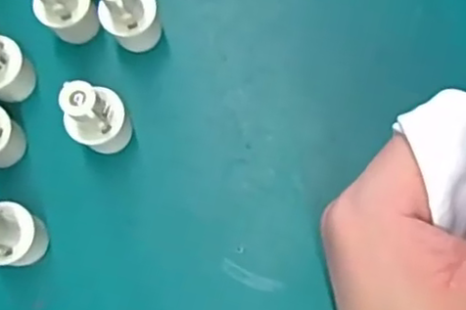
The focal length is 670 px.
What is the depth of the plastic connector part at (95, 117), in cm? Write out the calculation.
Opposite edges: (62, 117), (130, 117)
Real size ≈ 2.7 cm
Size in pixels = 130 - 62 = 68 px
Distance from the camera = focal length × real size / size in pixels = 670 × 2.7 / 68 = 26.6 cm
